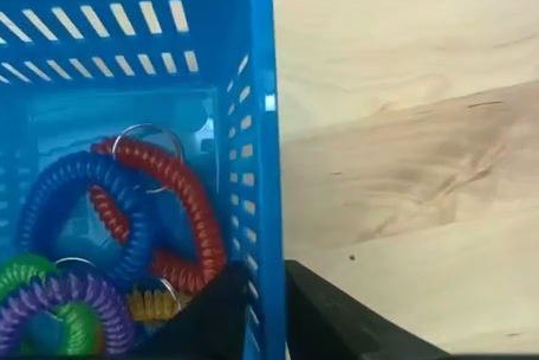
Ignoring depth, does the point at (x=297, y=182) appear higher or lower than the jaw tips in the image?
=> Higher
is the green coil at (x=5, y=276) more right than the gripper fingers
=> Nope
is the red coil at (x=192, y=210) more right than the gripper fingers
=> Nope
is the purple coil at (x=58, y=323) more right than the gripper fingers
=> Nope
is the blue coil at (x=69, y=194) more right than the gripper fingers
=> Nope
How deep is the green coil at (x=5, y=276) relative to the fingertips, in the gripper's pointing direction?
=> 2.7 centimetres
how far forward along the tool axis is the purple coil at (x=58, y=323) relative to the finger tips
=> 2.5 centimetres
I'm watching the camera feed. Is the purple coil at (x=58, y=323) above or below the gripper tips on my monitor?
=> Below
